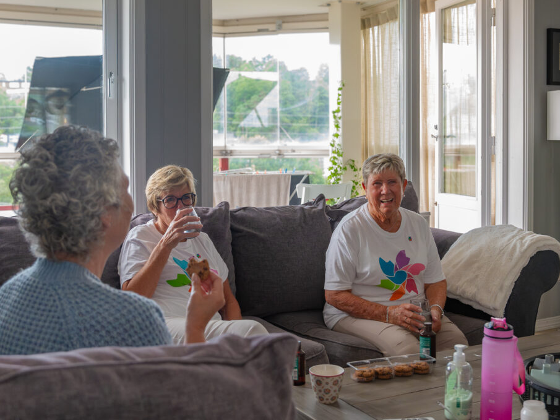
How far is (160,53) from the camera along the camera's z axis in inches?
122

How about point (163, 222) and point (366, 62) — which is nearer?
point (163, 222)

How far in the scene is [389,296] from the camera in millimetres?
2600

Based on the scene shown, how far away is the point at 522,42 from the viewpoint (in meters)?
4.07

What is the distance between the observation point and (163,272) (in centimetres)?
237

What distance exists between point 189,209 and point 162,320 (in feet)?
4.23

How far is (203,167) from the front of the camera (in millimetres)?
3233

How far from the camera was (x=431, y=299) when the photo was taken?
2692 mm

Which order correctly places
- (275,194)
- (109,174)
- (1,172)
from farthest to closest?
(275,194), (1,172), (109,174)

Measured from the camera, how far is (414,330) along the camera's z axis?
2.42 metres

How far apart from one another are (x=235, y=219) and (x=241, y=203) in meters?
0.73

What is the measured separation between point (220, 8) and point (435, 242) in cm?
170

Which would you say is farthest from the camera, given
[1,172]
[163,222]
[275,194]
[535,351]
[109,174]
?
[275,194]

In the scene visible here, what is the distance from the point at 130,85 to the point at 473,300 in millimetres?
1932

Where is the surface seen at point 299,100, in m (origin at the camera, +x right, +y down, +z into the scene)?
(0.13, -0.72, 4.05)

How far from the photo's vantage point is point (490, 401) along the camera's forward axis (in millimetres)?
1439

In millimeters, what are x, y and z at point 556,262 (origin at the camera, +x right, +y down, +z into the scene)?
(1270, 242, 2819)

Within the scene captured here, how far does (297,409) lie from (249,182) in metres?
2.15

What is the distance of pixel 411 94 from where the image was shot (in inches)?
156

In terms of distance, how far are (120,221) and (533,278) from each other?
2204 millimetres

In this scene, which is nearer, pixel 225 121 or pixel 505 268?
pixel 505 268

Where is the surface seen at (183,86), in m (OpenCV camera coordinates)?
(-0.49, -0.63, 3.16)

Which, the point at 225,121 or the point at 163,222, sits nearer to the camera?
the point at 163,222
